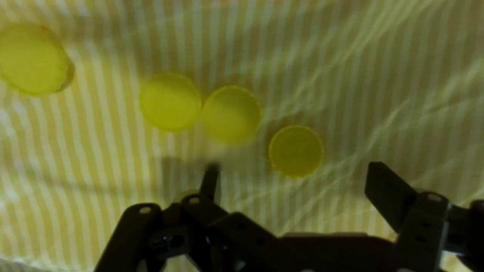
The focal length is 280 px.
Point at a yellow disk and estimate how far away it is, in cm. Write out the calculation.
Pixel: (34, 59)
Opposite edges: (34, 25), (34, 95)
Size in the image = 95 − 25 = 70 px
Physical size ≈ 3.1 cm
Distance from the camera = focal length × physical size / size in the image = 280 × 3.1 / 70 = 12.4 cm
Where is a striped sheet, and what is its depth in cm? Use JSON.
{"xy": [360, 69], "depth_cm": 15.0}
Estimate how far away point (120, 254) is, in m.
0.09
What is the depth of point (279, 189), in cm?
17.5
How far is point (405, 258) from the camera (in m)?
0.07
